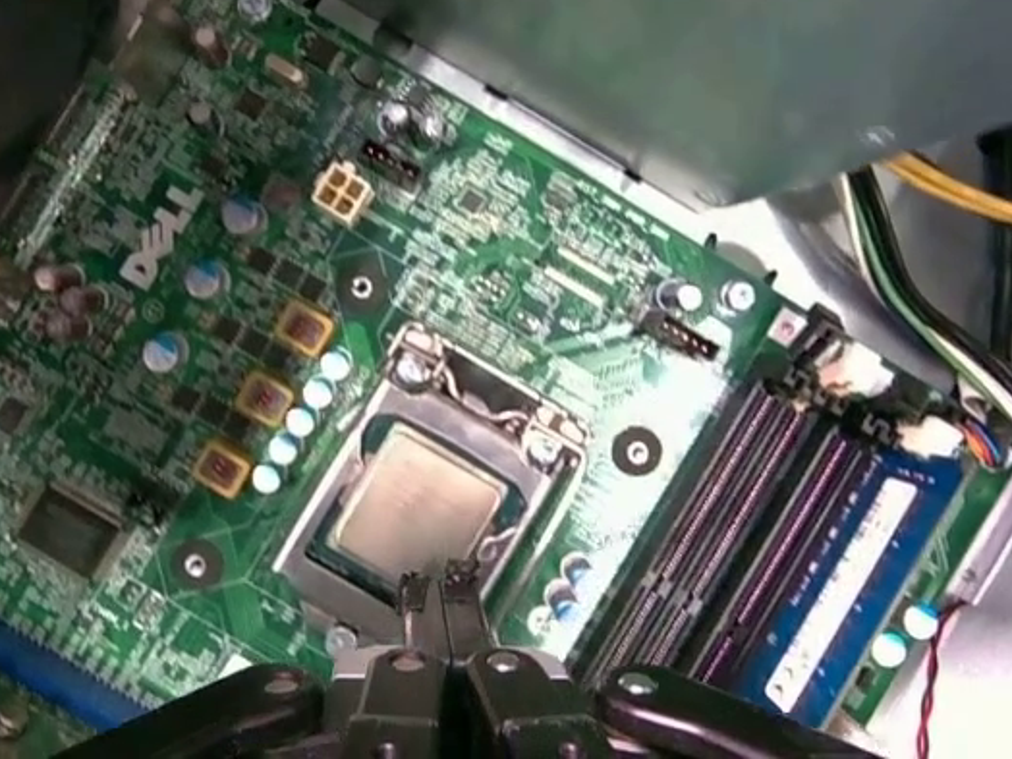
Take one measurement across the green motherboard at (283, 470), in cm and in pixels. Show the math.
Actual size ~ 15.9 cm
Opposite edges: (144, 705), (491, 121)
Size in the image = sqrt((491 - 144)**2 + (705 - 121)**2) = 679 px
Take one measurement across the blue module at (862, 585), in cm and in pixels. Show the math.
Actual size ~ 1.9 cm
Opposite edges: (814, 557), (892, 603)
Size in the image = sqrt((892 - 814)**2 + (603 - 557)**2) = 91 px
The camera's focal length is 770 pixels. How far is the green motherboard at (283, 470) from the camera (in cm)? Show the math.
Distance = focal length * actual size / size in the image = 770 * 15.9 / 679 = 18.0 cm
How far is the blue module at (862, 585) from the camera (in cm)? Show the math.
Distance = focal length * actual size / size in the image = 770 * 1.9 / 91 = 16.1 cm
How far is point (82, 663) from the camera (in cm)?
17.6
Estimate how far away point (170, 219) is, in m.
0.179
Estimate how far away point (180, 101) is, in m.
0.179
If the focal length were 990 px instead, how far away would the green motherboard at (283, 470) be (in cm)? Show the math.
Distance = focal length * actual size / size in the image = 990 * 15.9 / 679 = 23.2 cm
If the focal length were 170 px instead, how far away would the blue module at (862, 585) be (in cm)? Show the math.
Distance = focal length * actual size / size in the image = 170 * 1.9 / 91 = 3.5 cm
